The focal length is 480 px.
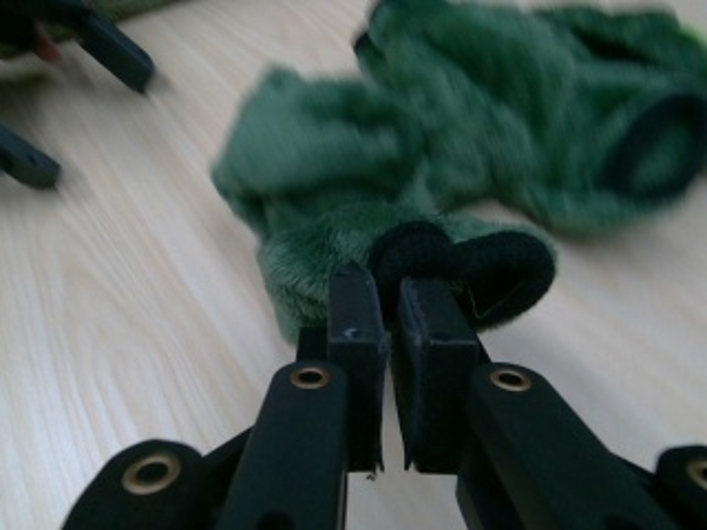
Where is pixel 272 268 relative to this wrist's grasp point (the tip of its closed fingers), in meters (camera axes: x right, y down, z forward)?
(-0.028, -0.006, 0.028)

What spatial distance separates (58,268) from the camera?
0.654ft

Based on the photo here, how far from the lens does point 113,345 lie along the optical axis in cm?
17.7

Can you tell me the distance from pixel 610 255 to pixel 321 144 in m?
0.125

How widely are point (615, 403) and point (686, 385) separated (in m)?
0.026

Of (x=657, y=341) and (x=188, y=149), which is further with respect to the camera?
(x=188, y=149)

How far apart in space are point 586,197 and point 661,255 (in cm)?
4.7

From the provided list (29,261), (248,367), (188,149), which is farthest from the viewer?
(188,149)

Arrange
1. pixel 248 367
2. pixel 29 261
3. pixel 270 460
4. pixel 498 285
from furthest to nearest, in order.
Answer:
pixel 29 261 > pixel 248 367 > pixel 498 285 > pixel 270 460

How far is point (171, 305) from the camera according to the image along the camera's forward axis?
0.614 feet

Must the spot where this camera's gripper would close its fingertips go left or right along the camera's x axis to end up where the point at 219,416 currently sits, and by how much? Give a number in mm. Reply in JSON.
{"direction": "left", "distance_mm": 49}

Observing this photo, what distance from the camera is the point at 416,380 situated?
0.246 feet

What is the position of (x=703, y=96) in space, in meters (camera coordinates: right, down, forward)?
(0.127, -0.062, 0.179)

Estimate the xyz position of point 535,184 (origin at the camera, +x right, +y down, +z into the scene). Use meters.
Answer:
(0.071, -0.031, 0.189)

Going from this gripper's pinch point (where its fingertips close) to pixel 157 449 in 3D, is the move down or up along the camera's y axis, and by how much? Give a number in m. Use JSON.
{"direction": "down", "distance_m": 0.017}

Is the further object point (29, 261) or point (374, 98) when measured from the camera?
point (29, 261)

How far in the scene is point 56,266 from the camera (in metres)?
0.200

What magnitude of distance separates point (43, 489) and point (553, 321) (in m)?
0.183

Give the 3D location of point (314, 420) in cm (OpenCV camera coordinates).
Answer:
(-0.5, 2.0, 6.1)

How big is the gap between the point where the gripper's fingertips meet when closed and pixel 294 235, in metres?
0.044

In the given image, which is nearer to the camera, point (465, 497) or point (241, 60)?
point (465, 497)

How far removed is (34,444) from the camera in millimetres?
156

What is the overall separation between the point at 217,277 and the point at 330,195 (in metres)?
0.060

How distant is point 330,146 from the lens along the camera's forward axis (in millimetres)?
167

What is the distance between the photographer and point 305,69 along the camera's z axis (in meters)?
0.283

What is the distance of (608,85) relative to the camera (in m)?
0.188

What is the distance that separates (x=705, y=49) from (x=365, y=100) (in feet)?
0.540
